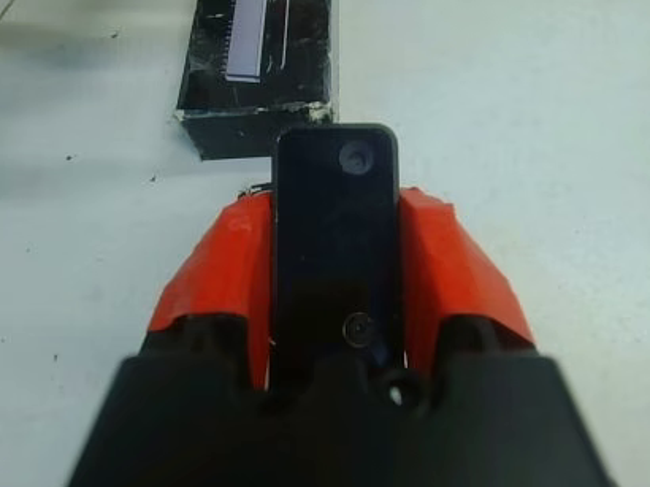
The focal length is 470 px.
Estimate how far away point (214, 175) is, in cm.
18.0
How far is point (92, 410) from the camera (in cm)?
14.5
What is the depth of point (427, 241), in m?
0.093
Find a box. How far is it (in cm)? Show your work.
Pixel: (259, 73)
Edge pixels: (191, 33), (331, 31)
Size in the image = √((331 − 191)² + (33 − 31)²) = 140 px
Physical size ≈ 5.3 cm
Distance = focal length × physical size / size in the image = 470 × 5.3 / 140 = 17.8 cm
